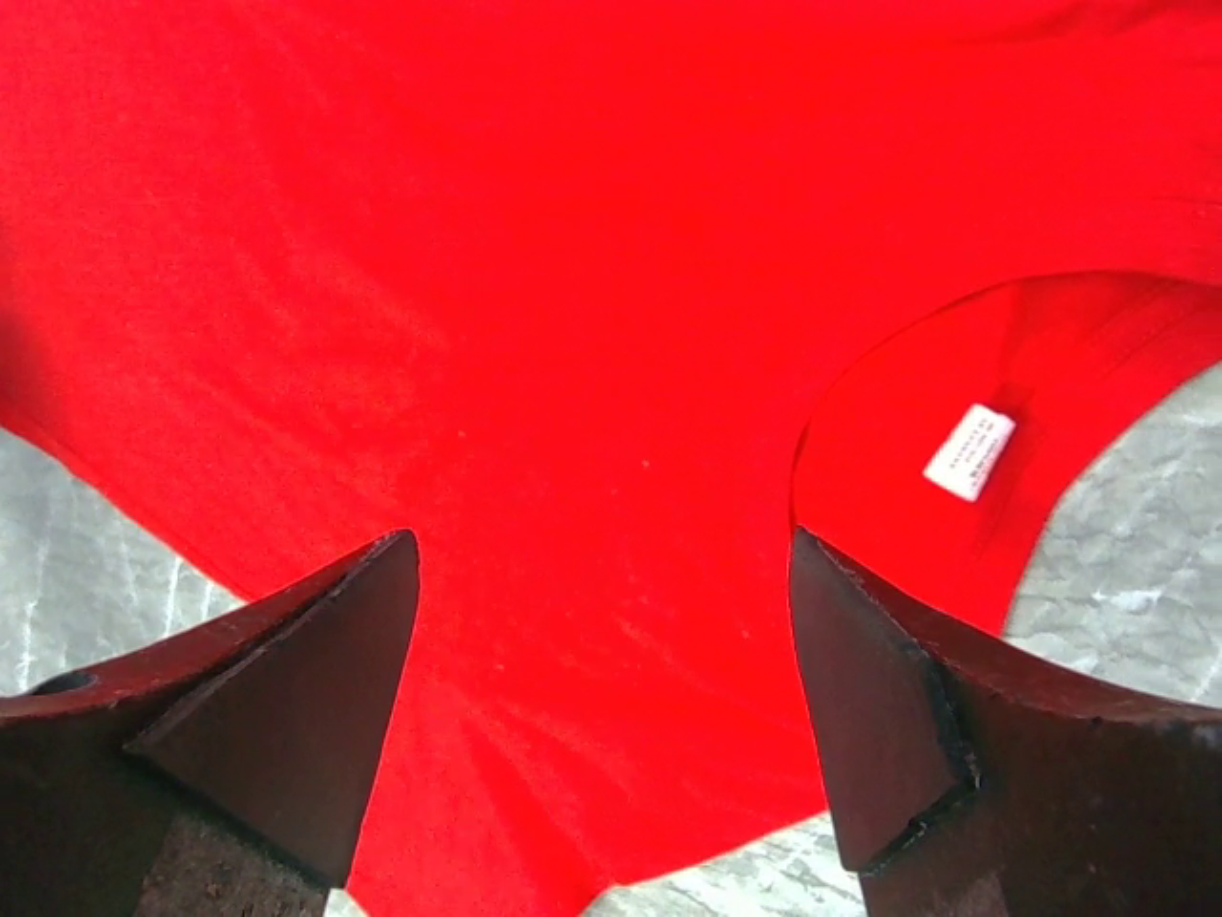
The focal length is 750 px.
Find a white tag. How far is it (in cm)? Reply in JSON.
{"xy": [965, 459], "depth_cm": 21.5}
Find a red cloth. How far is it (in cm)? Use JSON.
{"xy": [516, 281], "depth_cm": 29.5}
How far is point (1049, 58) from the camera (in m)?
0.202
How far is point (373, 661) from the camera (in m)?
0.122
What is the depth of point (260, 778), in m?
0.086
